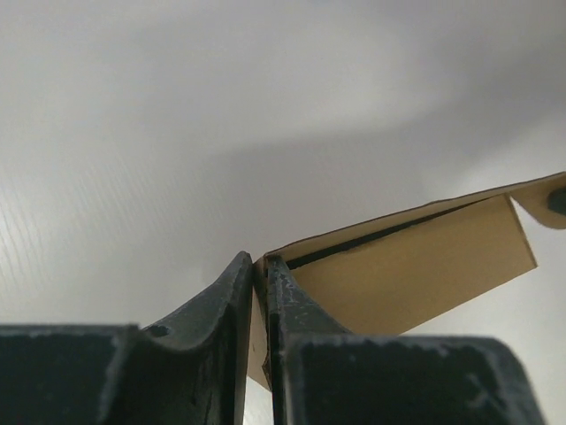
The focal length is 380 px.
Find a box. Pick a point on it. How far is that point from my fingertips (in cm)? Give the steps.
Where the fingertips would meet: pixel (261, 259), depth ≈ 14.9 cm
Box: pixel (396, 267), depth ≈ 19.4 cm
Ahead = object depth - fingertip depth = 19.4 - 14.9 = 4.5 cm
Right of the fingertips ≈ 6.7 cm
Down from the fingertips ≈ 0.9 cm
Distance = √(ahead² + right² + down²) = √(4.5² + 6.7² + 0.9²) = 8.1 cm
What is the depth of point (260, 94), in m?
0.30
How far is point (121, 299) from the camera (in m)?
0.26
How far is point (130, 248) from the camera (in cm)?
26.3
